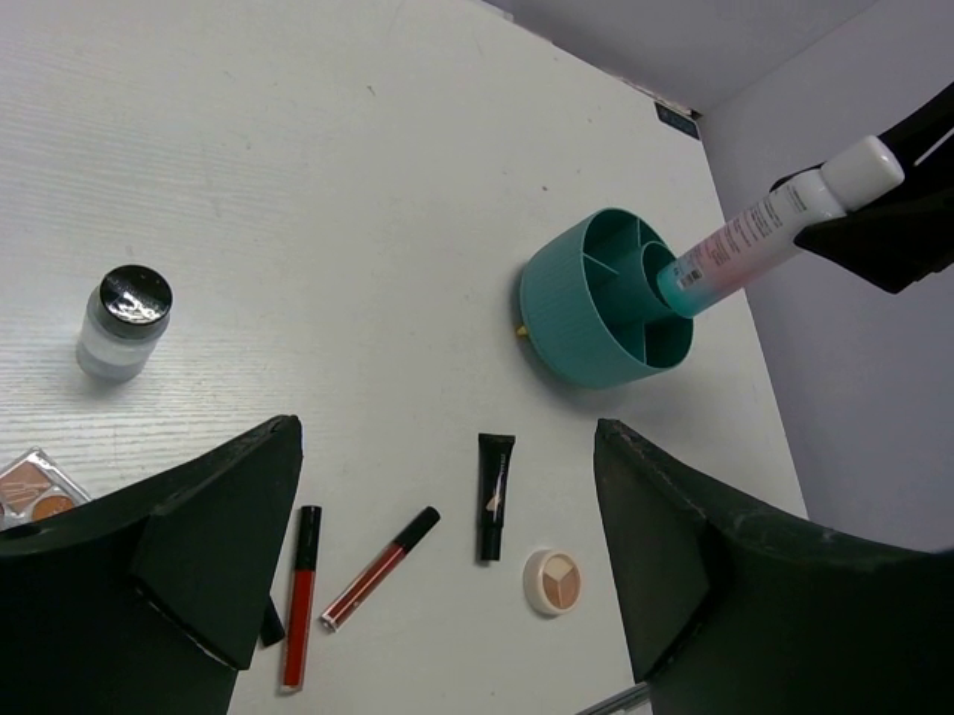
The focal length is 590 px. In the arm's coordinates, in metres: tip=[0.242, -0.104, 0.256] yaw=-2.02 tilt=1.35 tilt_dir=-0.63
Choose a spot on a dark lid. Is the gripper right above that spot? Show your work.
Dark lid: pixel (134, 304)
Spot straight below the gripper: (192, 528)
Gap right in the image ~ -0.063 m
Gap up in the image ~ 0.082 m
Image right, in the arm's axes = (cos(yaw), sin(yaw)) = (cos(-2.02), sin(-2.02)) = (-0.434, -0.901)
Image up, in the arm's axes = (-sin(yaw), cos(yaw)) = (0.901, -0.434)
Move = gap right * image right + gap up * image up = -0.063 * (-0.434, -0.901) + 0.082 * (0.901, -0.434) = (0.101, 0.021) m
New position = tip + move = (0.242, -0.104) + (0.101, 0.021) = (0.343, -0.083) m
Length of the move = sqrt(0.101**2 + 0.021**2) = 0.103 m
Lined up (within 0.02 m)? 0.103 >= 0.02, so no
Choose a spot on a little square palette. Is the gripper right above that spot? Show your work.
Little square palette: pixel (38, 492)
Spot straight below the gripper: (192, 528)
Gap right in the image ~ -0.076 m
Gap up in the image ~ 0.010 m
Image right, in the arm's axes = (cos(yaw), sin(yaw)) = (cos(-2.02), sin(-2.02)) = (-0.434, -0.901)
Image up, in the arm's axes = (-sin(yaw), cos(yaw)) = (0.901, -0.434)
Move = gap right * image right + gap up * image up = -0.076 * (-0.434, -0.901) + 0.010 * (0.901, -0.434) = (0.042, 0.064) m
New position = tip + move = (0.242, -0.104) + (0.042, 0.064) = (0.284, -0.040) m
Length of the move = sqrt(0.042**2 + 0.064**2) = 0.077 m
Lined up (within 0.02 m)? 0.077 >= 0.02, so no
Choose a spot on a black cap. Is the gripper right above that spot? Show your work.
Black cap: pixel (428, 517)
Spot straight below the gripper: (192, 528)
Gap right in the image ~ 0.151 m
Gap up in the image ~ 0.018 m
Image right, in the arm's axes = (cos(yaw), sin(yaw)) = (cos(-2.02), sin(-2.02)) = (-0.434, -0.901)
Image up, in the arm's axes = (-sin(yaw), cos(yaw)) = (0.901, -0.434)
Move = gap right * image right + gap up * image up = 0.151 * (-0.434, -0.901) + 0.018 * (0.901, -0.434) = (-0.049, -0.144) m
New position = tip + move = (0.242, -0.104) + (-0.049, -0.144) = (0.193, -0.248) m
Length of the move = sqrt((-0.049)**2 + (-0.144)**2) = 0.152 m
Lined up (within 0.02 m)? 0.152 >= 0.02, so no
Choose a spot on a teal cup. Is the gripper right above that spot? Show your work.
Teal cup: pixel (601, 326)
Spot straight below the gripper: (192, 528)
Gap right in the image ~ 0.250 m
Gap up in the image ~ 0.164 m
Image right, in the arm's axes = (cos(yaw), sin(yaw)) = (cos(-2.02), sin(-2.02)) = (-0.434, -0.901)
Image up, in the arm's axes = (-sin(yaw), cos(yaw)) = (0.901, -0.434)
Move = gap right * image right + gap up * image up = 0.250 * (-0.434, -0.901) + 0.164 * (0.901, -0.434) = (0.039, -0.296) m
New position = tip + move = (0.242, -0.104) + (0.039, -0.296) = (0.281, -0.400) m
Length of the move = sqrt(0.039**2 + (-0.296)**2) = 0.299 m
Lined up (within 0.02 m)? 0.299 >= 0.02, so no
